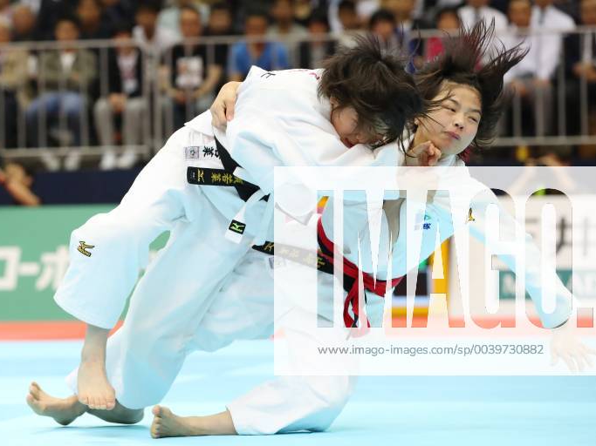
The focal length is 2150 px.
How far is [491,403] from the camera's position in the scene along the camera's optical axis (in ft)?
28.0

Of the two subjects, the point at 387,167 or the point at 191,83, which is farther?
the point at 191,83

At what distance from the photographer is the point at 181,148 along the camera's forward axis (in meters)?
7.16

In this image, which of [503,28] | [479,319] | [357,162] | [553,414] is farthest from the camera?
[503,28]

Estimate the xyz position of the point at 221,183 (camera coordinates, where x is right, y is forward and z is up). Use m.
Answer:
(-0.25, 6.93, 0.13)

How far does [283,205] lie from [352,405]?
6.58ft

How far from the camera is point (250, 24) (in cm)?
1884

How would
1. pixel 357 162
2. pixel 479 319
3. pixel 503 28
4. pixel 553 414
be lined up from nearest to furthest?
pixel 357 162 → pixel 553 414 → pixel 479 319 → pixel 503 28

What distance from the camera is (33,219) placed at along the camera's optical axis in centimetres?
1641

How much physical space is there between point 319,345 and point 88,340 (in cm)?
75

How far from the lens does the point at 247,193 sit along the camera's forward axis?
22.6ft

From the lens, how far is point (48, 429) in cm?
737

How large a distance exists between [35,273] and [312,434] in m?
9.41

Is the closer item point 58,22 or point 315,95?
point 315,95

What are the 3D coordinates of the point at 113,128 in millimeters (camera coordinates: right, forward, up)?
(-1602, 18696, 824)

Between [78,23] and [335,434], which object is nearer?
[335,434]

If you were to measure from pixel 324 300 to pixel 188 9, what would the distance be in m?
12.4

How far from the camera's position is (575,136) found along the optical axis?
17980 millimetres

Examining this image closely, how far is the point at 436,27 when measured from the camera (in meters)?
18.2

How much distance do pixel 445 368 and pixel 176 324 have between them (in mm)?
3967

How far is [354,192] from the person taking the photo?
6.50 m

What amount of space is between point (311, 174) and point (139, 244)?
0.71 meters

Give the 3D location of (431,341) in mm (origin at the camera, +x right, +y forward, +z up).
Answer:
(791, 12738, -701)
